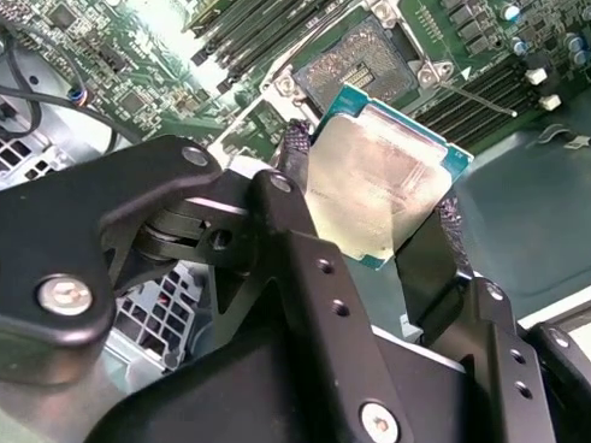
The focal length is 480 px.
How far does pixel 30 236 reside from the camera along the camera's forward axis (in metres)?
0.069

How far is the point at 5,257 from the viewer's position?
6.4 cm

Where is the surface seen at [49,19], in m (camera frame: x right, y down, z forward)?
(-0.141, -0.116, 0.283)

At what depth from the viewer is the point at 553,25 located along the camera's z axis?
0.868 feet

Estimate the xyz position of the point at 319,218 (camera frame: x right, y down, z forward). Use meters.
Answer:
(0.008, -0.001, 0.149)

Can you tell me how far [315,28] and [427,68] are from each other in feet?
0.229

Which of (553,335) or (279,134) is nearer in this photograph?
(553,335)

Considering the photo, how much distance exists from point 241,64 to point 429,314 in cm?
20.9

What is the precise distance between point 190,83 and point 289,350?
0.255 metres

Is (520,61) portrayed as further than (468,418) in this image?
Yes

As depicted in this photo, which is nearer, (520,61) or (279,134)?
(520,61)

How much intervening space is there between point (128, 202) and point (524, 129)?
28.4 cm

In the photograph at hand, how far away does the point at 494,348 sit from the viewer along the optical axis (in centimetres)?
9.1

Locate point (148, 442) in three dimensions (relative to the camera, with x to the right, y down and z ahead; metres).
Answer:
(-0.016, 0.025, 0.054)

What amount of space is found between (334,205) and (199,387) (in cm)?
9.1

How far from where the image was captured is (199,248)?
0.105 metres

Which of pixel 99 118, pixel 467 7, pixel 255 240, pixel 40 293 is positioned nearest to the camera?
pixel 40 293

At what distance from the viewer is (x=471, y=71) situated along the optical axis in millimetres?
282

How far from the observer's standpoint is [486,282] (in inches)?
4.79

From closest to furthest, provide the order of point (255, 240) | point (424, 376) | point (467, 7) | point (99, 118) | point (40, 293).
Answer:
point (40, 293)
point (424, 376)
point (255, 240)
point (467, 7)
point (99, 118)

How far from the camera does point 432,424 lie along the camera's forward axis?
0.074 meters

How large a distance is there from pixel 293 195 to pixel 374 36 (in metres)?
0.198

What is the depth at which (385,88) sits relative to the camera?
0.949 ft
